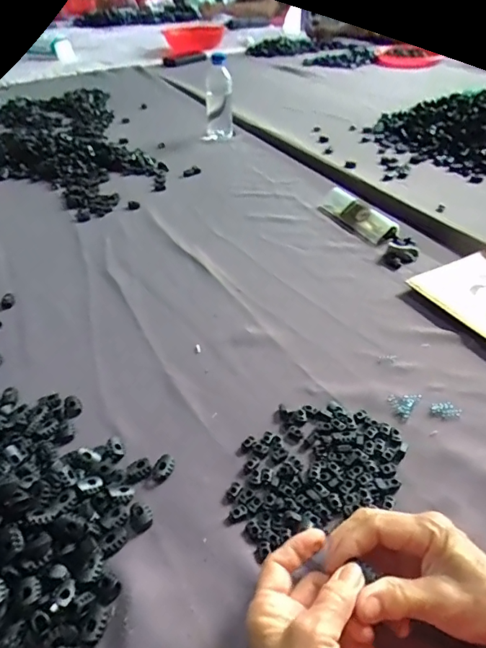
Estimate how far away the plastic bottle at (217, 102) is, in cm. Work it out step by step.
Opposite edges: (217, 52), (217, 141)
True span ≈ 20.0 cm
Apparent span = 141 − 52 = 89 px
Focal length ≈ 470 px
Distance from the camera = focal length × true span ÷ apparent span = 470 × 20.0 ÷ 89 = 105.6 cm
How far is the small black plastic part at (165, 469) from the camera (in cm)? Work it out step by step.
Opposite edges: (171, 456), (155, 480)
True span ≈ 2.5 cm
Apparent span = √((171 − 155)² + (480 − 456)²) = 29 px
Distance from the camera = focal length × true span ÷ apparent span = 470 × 2.5 ÷ 29 = 40.5 cm
